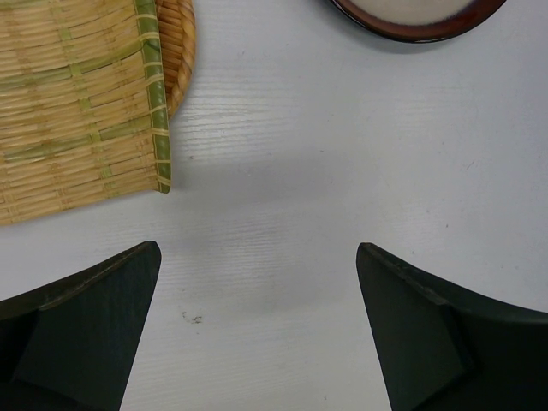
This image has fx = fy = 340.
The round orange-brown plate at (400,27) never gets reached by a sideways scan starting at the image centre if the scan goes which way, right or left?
Left.
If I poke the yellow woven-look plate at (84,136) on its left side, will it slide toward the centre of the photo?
Yes.
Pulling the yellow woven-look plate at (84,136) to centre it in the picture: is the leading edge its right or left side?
Right.
